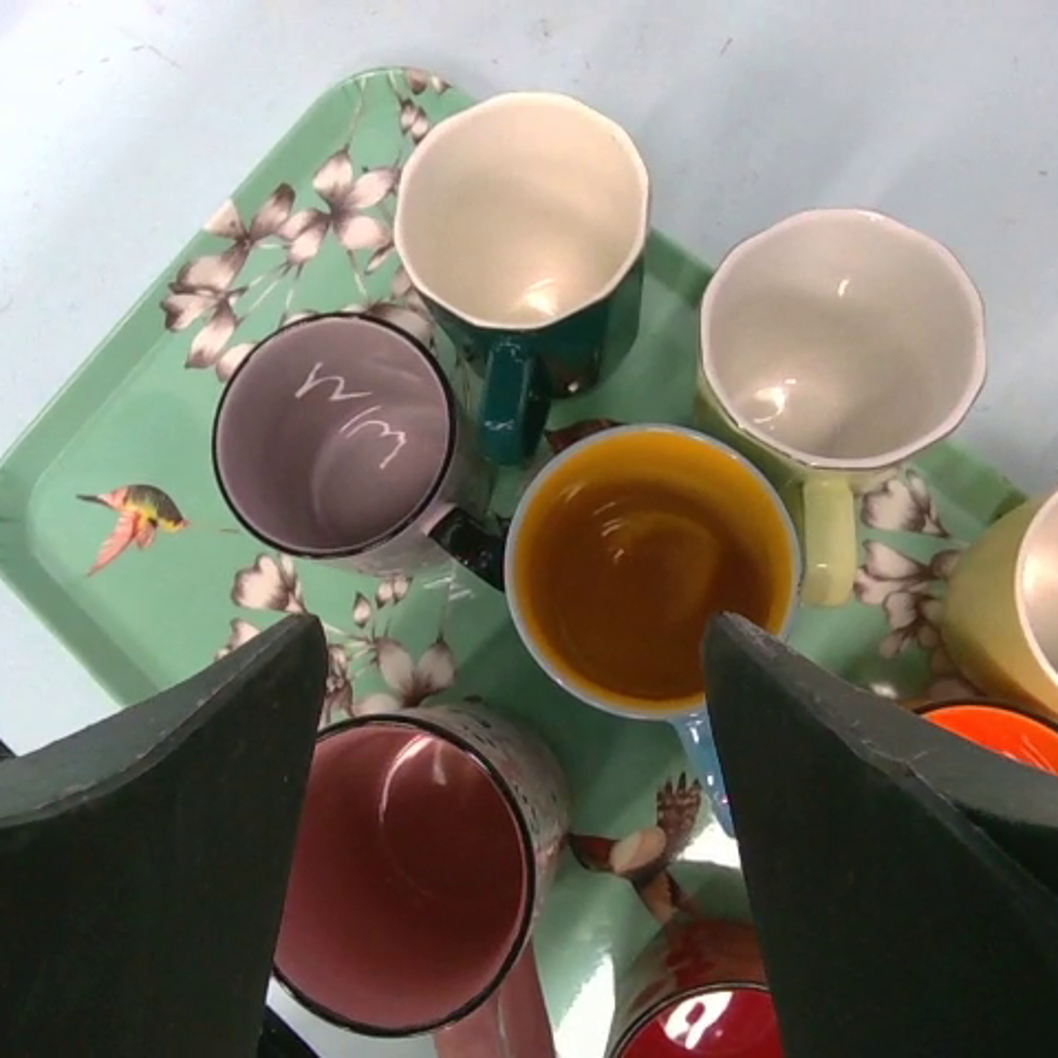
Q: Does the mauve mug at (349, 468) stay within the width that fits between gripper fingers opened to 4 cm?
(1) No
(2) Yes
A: 1
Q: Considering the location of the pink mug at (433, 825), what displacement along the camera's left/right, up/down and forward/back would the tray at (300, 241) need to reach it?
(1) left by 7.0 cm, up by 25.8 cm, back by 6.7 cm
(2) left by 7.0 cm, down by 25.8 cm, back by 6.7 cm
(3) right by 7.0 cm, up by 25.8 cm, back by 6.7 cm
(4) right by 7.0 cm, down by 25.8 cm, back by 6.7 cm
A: 4
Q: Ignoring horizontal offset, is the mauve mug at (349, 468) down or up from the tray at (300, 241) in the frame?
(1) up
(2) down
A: 2
